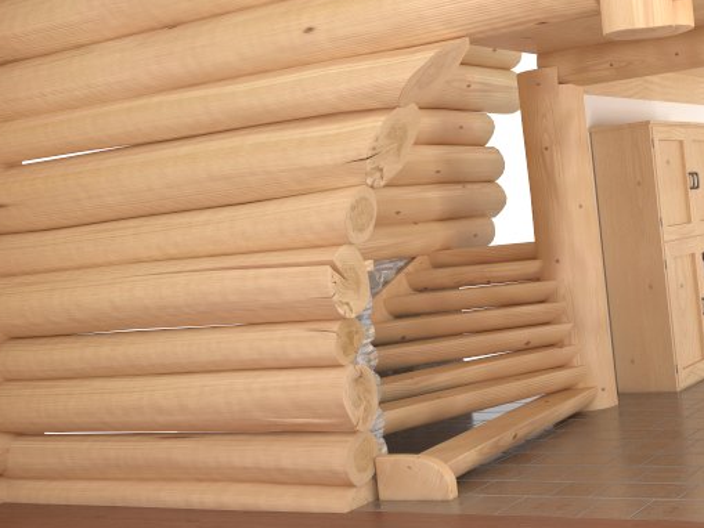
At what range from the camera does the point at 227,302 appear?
7946 mm

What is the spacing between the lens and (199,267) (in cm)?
813

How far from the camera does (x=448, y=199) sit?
36.4 ft

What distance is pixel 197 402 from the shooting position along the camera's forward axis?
819 centimetres

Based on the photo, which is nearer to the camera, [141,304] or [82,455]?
[141,304]

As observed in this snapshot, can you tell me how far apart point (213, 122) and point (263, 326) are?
1.37 m

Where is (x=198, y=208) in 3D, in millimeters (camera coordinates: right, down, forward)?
(-1026, -380, 8382)

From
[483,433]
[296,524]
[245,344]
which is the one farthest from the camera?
[483,433]

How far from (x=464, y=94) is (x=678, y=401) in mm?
3478

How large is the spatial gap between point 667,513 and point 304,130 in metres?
3.18

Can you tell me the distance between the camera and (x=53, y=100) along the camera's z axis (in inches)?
347

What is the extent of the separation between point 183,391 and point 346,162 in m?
1.97

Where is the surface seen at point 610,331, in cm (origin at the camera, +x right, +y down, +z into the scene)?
(234, 61, 1099)

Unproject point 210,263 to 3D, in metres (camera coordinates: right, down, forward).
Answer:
(-0.91, -0.01, 8.11)

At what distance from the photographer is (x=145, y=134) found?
8436mm

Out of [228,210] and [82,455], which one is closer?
[228,210]

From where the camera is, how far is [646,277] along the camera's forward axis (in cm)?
1072

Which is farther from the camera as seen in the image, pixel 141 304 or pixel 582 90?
pixel 582 90

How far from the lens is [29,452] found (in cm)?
924

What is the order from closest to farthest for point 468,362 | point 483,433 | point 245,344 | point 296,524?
point 296,524
point 245,344
point 483,433
point 468,362

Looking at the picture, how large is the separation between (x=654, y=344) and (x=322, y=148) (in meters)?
4.49

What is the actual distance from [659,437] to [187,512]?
10.9 ft

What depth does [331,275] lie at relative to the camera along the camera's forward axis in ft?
24.7
